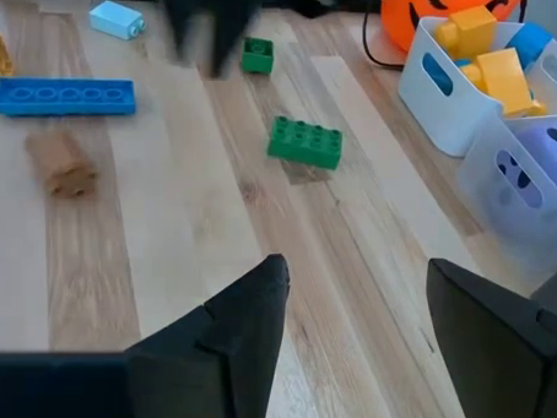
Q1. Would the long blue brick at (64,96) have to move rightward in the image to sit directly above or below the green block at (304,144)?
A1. yes

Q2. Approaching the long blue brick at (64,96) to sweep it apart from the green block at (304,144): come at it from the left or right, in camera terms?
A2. right

